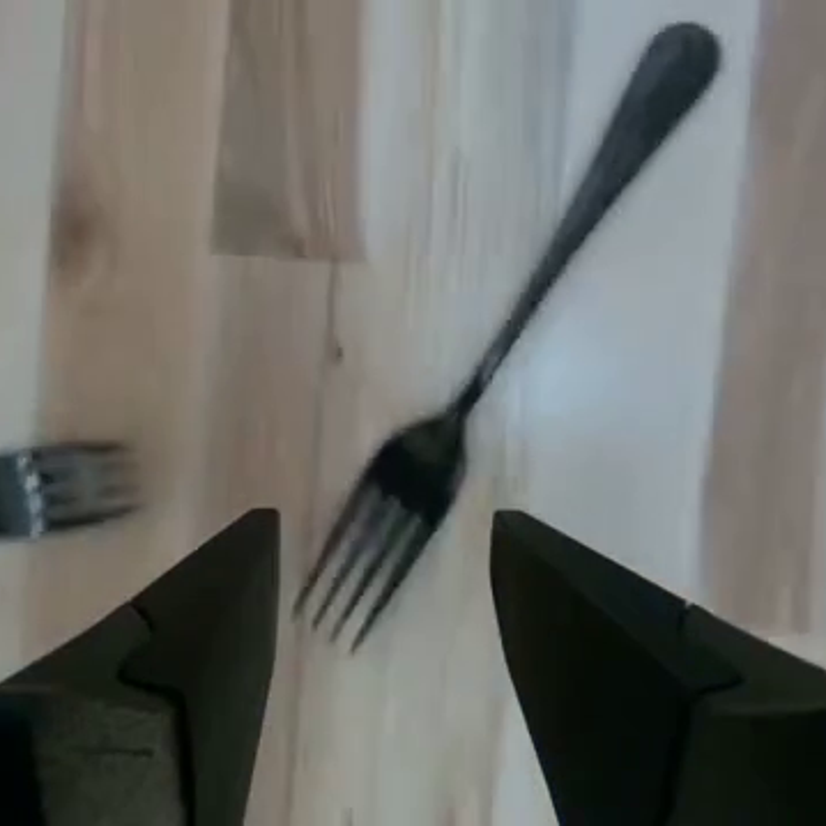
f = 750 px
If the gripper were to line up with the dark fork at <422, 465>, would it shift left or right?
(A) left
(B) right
B
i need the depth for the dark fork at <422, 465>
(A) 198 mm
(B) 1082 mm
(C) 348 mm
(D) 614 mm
A
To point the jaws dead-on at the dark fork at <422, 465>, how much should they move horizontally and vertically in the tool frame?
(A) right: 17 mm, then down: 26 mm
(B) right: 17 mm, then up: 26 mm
A
